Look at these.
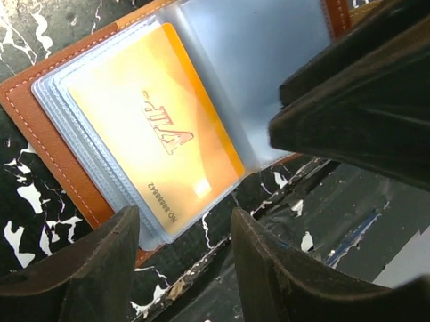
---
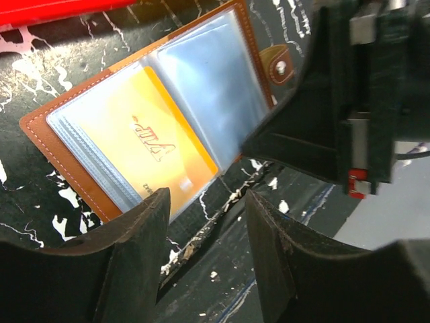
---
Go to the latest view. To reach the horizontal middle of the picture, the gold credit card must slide right.
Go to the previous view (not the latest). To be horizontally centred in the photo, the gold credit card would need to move right.
